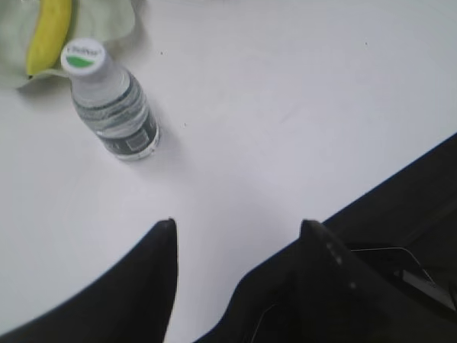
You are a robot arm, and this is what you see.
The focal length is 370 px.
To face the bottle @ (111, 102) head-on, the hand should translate 9.8 cm left and 0.0 cm up.
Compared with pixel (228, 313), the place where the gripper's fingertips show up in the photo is higher.
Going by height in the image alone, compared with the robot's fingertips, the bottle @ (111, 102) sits higher.
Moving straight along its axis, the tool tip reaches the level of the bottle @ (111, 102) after 19.1 cm.
